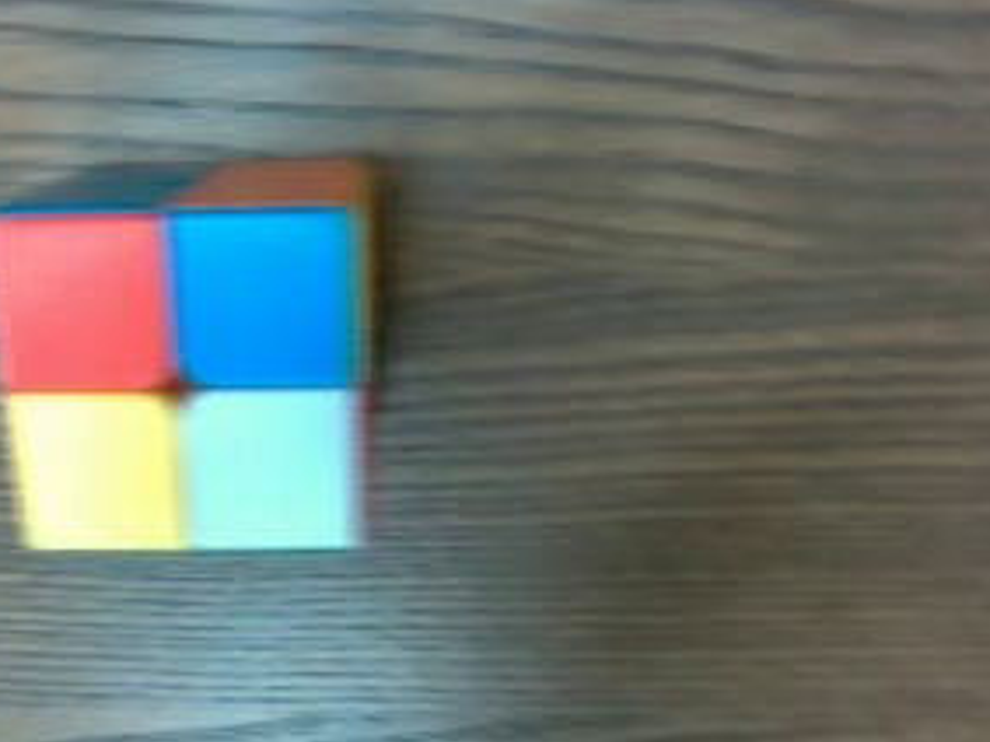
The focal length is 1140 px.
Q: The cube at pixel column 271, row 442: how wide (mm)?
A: 25
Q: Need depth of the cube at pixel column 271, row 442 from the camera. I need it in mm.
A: 158
